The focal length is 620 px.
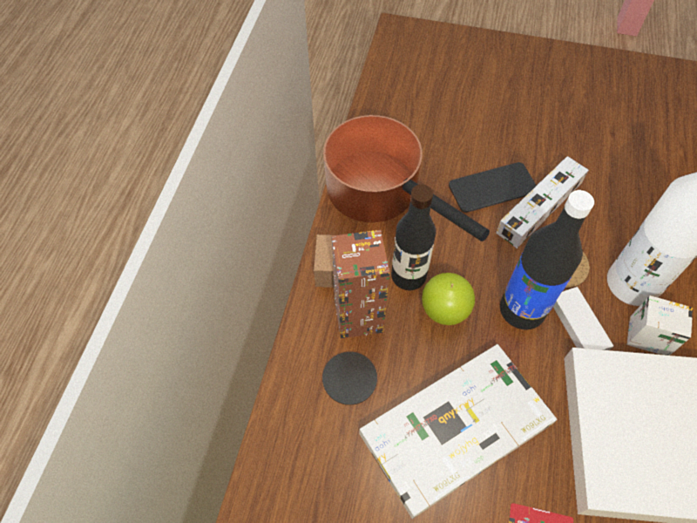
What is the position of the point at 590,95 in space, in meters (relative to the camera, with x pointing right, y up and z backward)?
(0.492, 0.338, -1.264)

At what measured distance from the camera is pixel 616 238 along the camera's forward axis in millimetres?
1089

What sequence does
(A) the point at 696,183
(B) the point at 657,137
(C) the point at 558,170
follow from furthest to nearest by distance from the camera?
(B) the point at 657,137, (C) the point at 558,170, (A) the point at 696,183

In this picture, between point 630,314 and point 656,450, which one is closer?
point 656,450

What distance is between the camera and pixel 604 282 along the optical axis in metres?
1.04

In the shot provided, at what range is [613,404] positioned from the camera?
0.89m

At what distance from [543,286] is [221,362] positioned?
2.500 ft

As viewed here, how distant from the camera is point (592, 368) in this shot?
36.25 inches

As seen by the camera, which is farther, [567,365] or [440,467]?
[567,365]

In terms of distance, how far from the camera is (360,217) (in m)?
1.10

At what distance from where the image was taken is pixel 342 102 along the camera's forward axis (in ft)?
8.00

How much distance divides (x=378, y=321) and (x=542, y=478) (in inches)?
12.79

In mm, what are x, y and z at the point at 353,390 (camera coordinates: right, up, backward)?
(7, -196, -948)

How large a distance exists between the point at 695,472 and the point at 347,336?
20.62 inches

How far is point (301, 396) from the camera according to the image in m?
0.95

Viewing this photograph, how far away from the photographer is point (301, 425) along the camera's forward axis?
3.033ft

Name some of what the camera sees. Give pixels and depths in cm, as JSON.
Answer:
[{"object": "box", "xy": [581, 322], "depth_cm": 98.3}]

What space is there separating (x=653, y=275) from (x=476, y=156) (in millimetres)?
396
